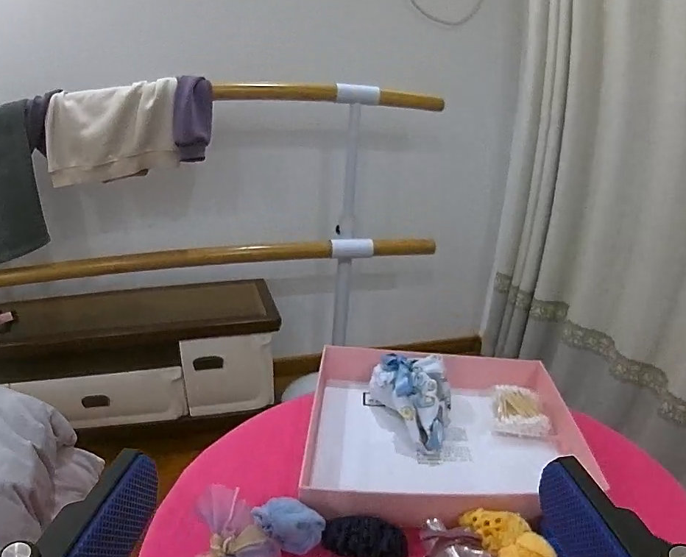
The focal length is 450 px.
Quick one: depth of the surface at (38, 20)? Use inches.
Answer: around 43.8 inches
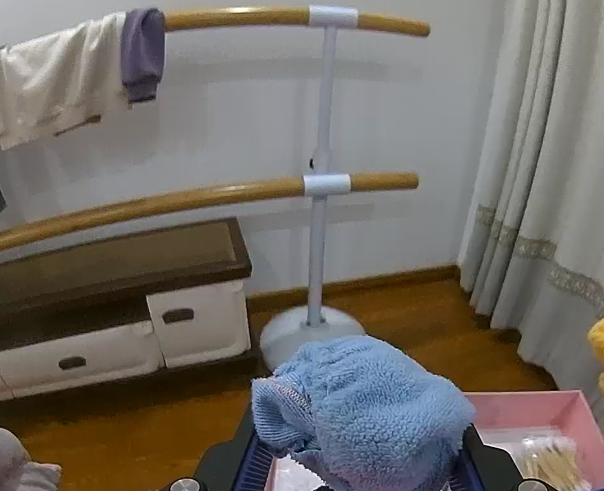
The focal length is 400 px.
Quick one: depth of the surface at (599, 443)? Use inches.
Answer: around 9.6 inches
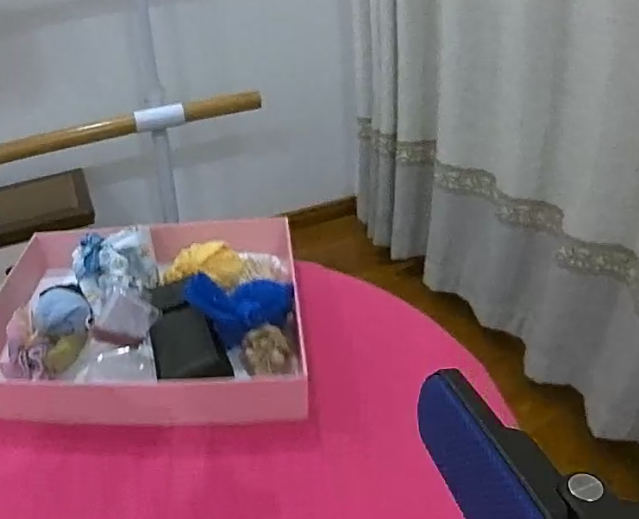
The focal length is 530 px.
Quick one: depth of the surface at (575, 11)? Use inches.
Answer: around 38.7 inches
